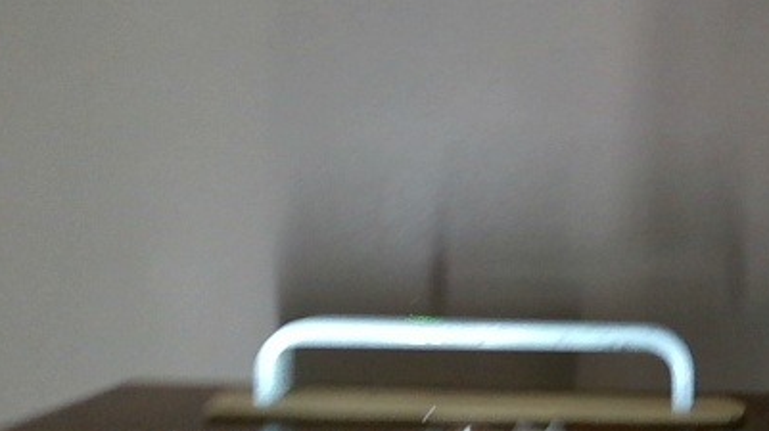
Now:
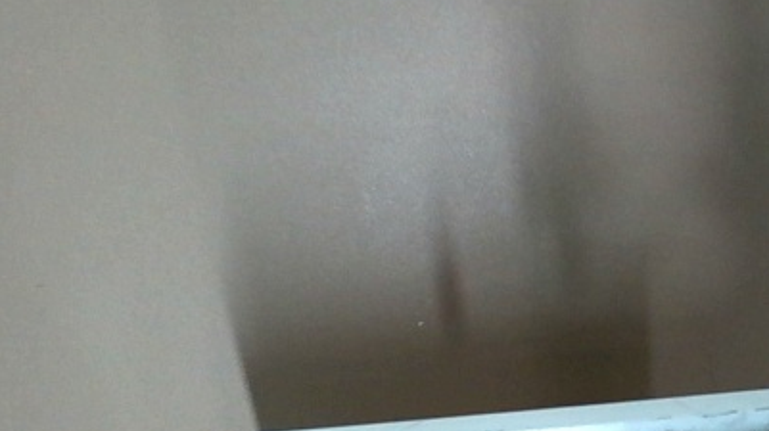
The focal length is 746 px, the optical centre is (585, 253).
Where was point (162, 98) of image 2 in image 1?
[257, 117]
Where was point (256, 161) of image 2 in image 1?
[315, 169]
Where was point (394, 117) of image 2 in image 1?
[417, 151]
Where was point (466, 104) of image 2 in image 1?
[469, 148]
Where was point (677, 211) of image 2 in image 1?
[606, 241]
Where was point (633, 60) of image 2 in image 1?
[587, 134]
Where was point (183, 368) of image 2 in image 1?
[233, 312]
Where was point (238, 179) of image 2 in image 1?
[301, 179]
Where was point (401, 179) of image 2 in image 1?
[416, 194]
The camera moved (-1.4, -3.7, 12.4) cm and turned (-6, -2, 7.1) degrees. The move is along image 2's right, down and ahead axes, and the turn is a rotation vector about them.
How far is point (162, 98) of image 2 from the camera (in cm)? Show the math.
Match in image 1: (257, 117)
Lens distortion: small
Without the rotation = (257, 117) rotated by (6, 2, -7.1) degrees = (262, 78)
Parallax in x = 262 - 162 = 100 px
Pixels from centre = 262 - 585 = -323 px
Depth = (focal length × move right - pixels from centre × move ahead) / parallax = (746 × (-1.4) - (-323) × 12.4) / 100 = (-1044.4 - (-4005.2)) / 100 = 2960.8 / 100 = 29.6 cm
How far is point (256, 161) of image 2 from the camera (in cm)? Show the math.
Match in image 1: (315, 169)
Lens distortion: small
Without the rotation = (315, 169) rotated by (6, 2, -7.1) degrees = (327, 123)
Parallax in x = 327 - 256 = 71 px
Pixels from centre = 327 - 585 = -258 px
Depth = (focal length × move right - pixels from centre × move ahead) / parallax = (746 × (-1.4) - (-258) × 12.4) / 71 = (-1044.4 - (-3199.2)) / 71 = 2154.8 / 71 = 30.3 cm
